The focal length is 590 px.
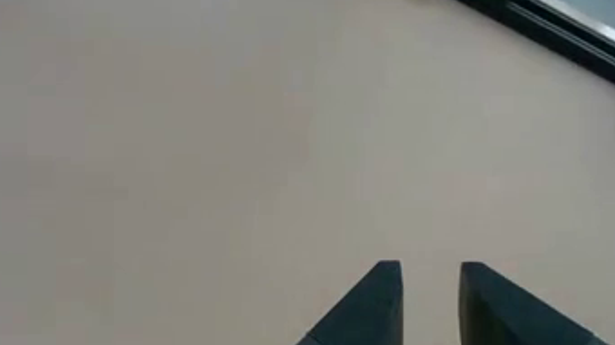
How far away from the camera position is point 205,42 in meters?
0.369

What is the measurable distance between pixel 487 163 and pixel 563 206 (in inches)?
2.44

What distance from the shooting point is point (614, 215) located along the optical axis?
0.402 metres

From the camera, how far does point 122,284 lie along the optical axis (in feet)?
0.781

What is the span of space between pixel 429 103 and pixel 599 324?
0.613 ft

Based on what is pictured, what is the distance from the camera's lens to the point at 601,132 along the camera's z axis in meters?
0.490

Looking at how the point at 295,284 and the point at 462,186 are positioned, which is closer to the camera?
the point at 295,284

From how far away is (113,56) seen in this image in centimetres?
33.0

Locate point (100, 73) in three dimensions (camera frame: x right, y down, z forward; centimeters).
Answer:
(-10.5, -5.1, 31.7)

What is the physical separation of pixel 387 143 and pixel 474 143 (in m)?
0.076

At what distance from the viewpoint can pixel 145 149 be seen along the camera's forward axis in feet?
0.955

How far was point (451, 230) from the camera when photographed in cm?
33.0

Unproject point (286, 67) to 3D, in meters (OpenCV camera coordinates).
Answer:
(-0.012, -0.067, 0.382)

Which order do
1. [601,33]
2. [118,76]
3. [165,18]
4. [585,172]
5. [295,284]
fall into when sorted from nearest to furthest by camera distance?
[295,284] < [118,76] < [165,18] < [585,172] < [601,33]

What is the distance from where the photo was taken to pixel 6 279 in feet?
0.735

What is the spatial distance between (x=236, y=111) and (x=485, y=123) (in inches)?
7.67

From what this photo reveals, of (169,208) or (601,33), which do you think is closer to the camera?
(169,208)

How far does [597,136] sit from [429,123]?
0.188m

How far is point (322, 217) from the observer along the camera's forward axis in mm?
301

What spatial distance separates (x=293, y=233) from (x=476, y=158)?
165mm

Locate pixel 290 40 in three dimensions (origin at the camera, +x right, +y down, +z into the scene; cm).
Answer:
(-1.0, -9.0, 40.6)

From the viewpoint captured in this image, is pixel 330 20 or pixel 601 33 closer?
pixel 330 20

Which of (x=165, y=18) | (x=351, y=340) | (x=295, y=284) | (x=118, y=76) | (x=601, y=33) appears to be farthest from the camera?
(x=601, y=33)
